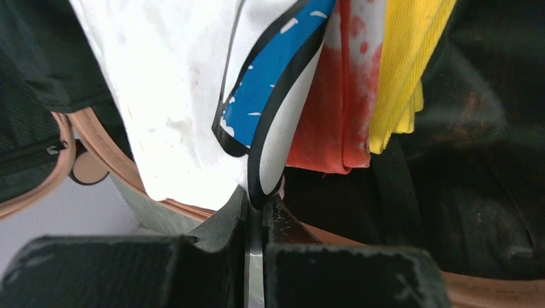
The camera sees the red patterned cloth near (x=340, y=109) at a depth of 14.5cm.
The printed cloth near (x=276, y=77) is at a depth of 10.3cm.
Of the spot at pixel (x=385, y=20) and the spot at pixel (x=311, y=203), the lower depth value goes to the spot at pixel (x=385, y=20).
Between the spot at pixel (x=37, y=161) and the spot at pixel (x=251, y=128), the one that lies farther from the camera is the spot at pixel (x=37, y=161).
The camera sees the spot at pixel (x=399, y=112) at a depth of 16.1cm.
